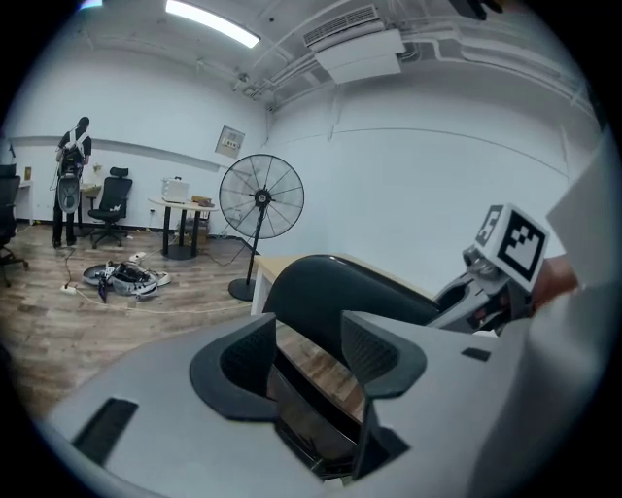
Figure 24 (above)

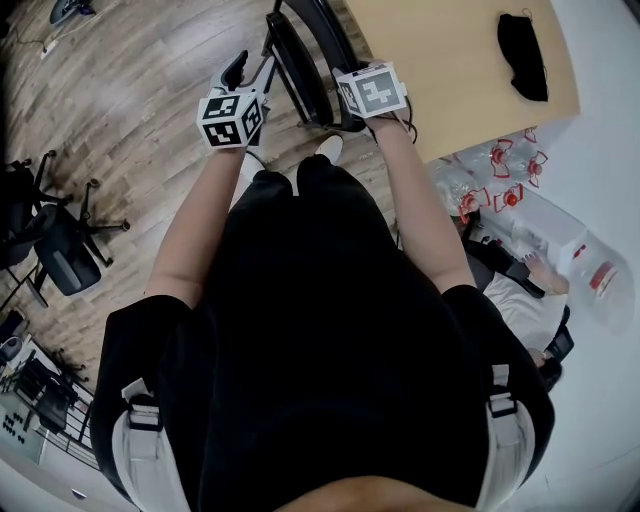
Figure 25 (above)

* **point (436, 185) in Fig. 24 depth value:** 0.98 metres
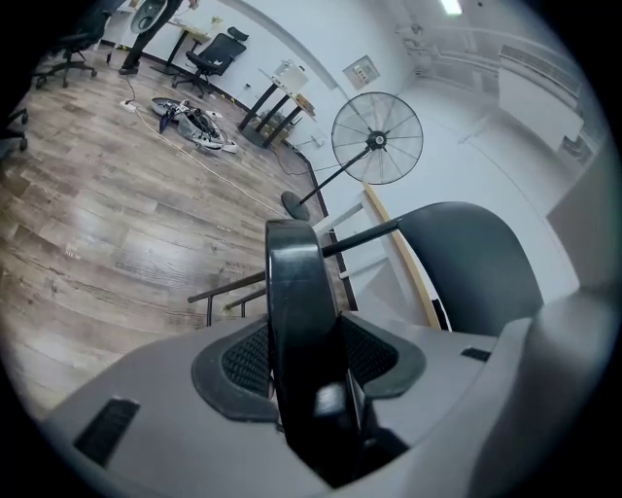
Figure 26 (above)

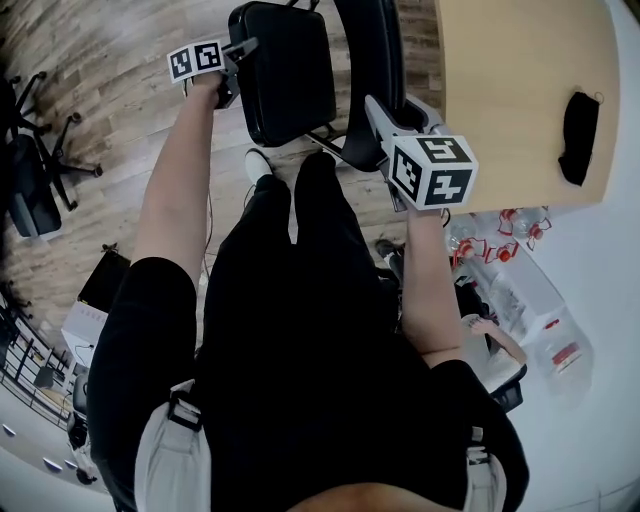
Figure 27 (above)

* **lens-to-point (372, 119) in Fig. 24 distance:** 1.34 metres
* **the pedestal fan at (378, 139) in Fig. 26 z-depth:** 0.98 metres
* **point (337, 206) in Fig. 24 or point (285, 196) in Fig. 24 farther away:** Point (337, 206) in Fig. 24
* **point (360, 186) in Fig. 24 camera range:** 1.47 metres
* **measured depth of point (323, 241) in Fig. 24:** 1.77 metres
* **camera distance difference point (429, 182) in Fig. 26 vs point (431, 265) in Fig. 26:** 1.11 metres
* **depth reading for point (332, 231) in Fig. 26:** 2.03 metres
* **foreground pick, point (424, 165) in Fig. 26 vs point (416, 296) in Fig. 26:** Point (416, 296) in Fig. 26
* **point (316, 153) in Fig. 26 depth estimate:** 2.89 metres
